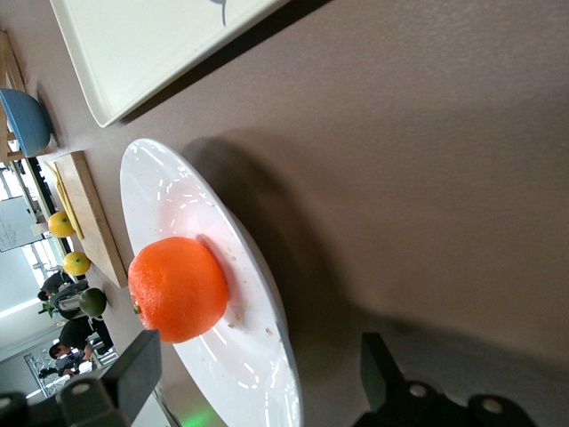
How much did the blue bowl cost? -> Can't tell from the photo.
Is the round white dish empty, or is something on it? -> It has an orange-coloured fruit on it.
What's the z-distance of the plate at [169, 199] from the camera? Measure in cm. -> 24.0 centimeters.
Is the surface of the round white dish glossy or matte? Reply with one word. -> Glossy
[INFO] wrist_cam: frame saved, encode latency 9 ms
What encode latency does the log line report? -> 9 ms
how far away is the orange at [176, 286] from the camera in this shot
Measure in cm. -> 21.1 centimeters.
